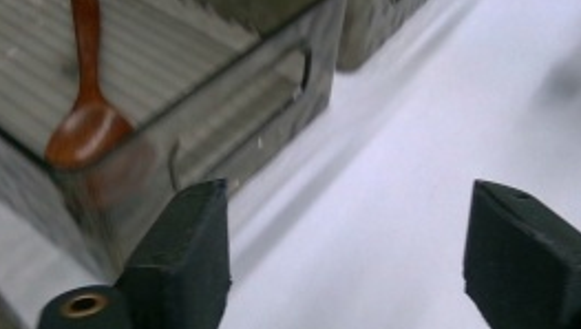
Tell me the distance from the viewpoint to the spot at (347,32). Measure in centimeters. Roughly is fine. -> 27 centimetres
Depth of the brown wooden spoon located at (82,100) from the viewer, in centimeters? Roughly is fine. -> 25 centimetres
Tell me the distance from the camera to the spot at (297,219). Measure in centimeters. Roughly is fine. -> 22 centimetres
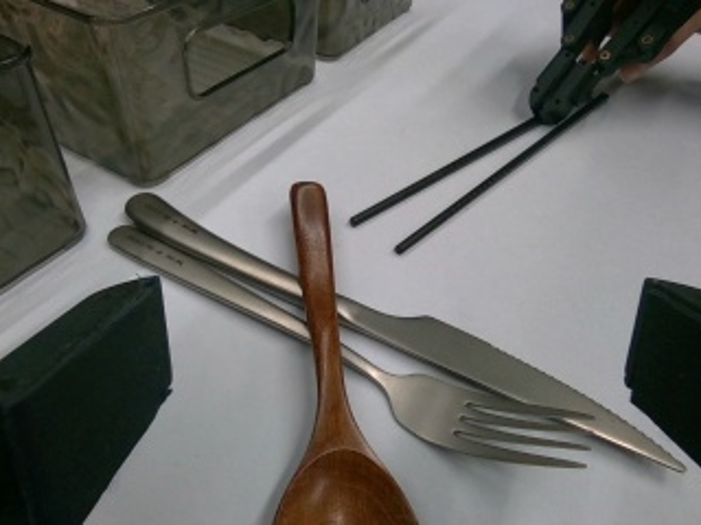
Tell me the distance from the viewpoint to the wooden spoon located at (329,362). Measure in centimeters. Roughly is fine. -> 16 centimetres
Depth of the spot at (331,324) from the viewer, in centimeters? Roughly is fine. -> 17 centimetres
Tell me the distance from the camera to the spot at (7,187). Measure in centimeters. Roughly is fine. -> 16 centimetres
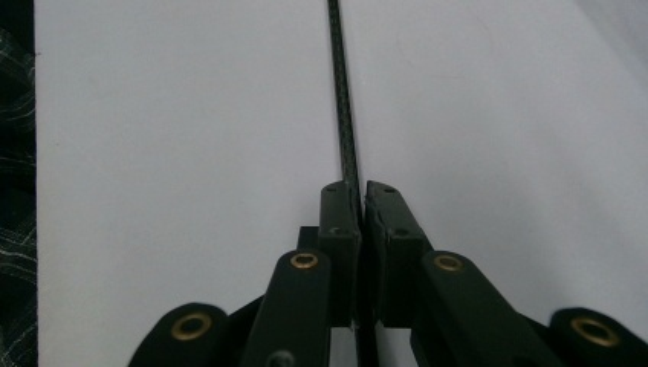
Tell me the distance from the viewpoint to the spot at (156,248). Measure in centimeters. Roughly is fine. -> 11 centimetres
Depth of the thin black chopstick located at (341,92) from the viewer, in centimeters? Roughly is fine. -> 13 centimetres
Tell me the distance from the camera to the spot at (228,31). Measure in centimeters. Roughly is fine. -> 14 centimetres
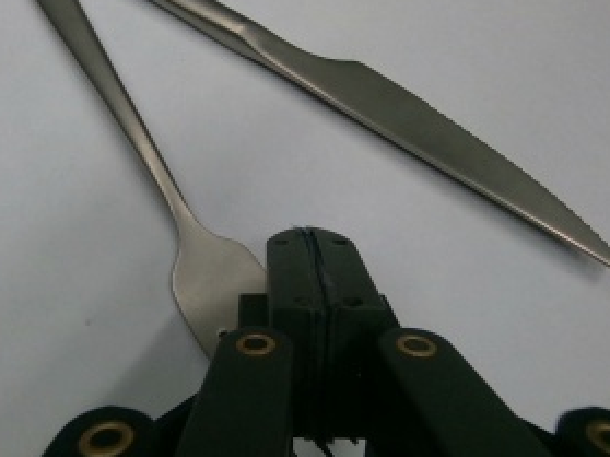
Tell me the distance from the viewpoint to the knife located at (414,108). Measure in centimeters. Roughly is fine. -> 15 centimetres
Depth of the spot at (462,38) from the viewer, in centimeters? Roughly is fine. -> 17 centimetres
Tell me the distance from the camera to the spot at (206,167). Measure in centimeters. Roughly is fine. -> 13 centimetres
